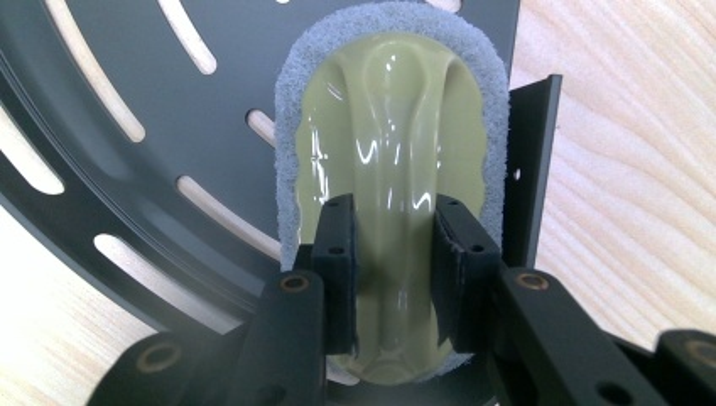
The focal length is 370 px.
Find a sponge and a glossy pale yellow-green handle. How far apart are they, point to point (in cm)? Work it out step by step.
Sponge: pixel (358, 21), depth ~ 9.7 cm
Glossy pale yellow-green handle: pixel (390, 141), depth ~ 8.5 cm
Difference in the image plane ~ 3.5 cm
Depth difference = 9.7 - 8.5 = 1.2 cm
Distance = sqrt(difference in the image plane**2 + depth difference**2) = sqrt(3.5**2 + 1.2**2) = 3.7 cm
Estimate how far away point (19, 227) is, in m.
0.155
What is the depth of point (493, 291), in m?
0.074
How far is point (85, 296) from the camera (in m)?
0.161
